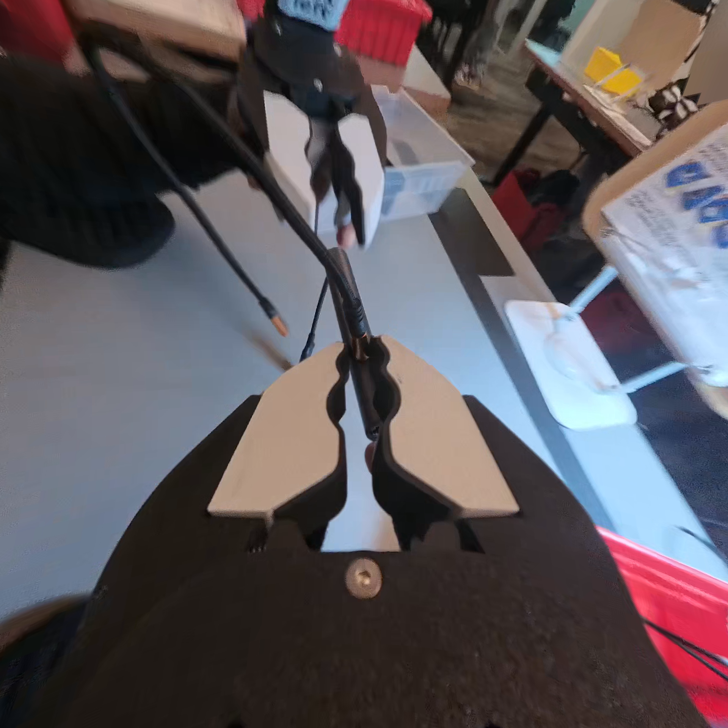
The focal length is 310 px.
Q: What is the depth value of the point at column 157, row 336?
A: ~31.7 cm.
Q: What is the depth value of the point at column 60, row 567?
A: ~21.9 cm.
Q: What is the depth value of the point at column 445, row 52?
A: ~311.6 cm.
